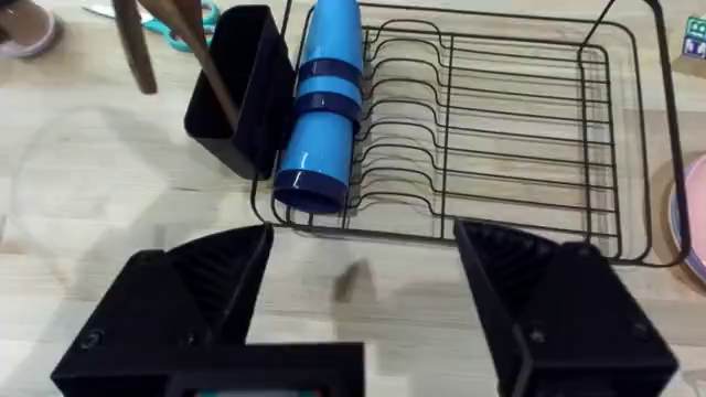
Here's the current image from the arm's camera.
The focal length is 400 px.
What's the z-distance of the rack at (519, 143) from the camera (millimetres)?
488
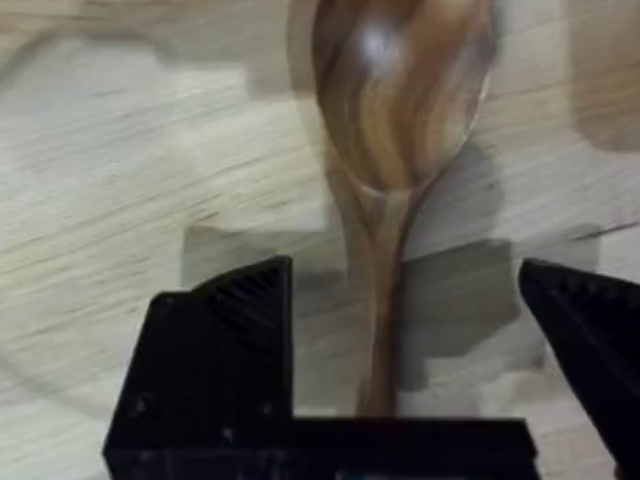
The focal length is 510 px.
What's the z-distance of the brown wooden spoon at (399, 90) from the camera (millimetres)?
199
